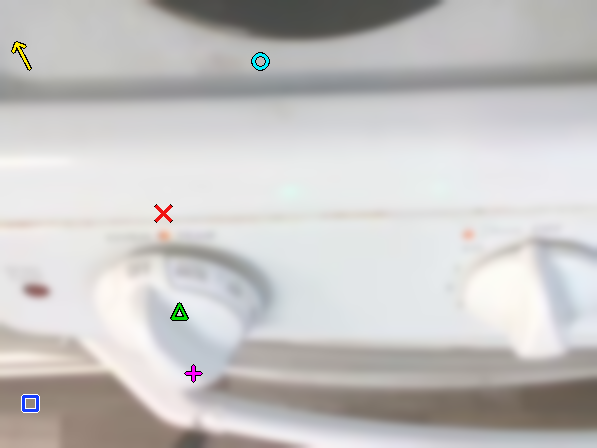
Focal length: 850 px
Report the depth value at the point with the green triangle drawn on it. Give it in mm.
Maybe 293 millimetres.

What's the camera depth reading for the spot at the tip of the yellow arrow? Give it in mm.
It's roughly 283 millimetres from the lens.

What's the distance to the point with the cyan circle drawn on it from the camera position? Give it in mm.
Its depth is about 279 millimetres.

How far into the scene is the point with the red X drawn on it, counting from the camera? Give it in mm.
Estimated at 281 millimetres.

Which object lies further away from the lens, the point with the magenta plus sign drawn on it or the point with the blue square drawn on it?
It's the point with the blue square drawn on it.

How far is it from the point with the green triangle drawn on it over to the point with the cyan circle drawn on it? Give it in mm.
I'd say 89 millimetres.

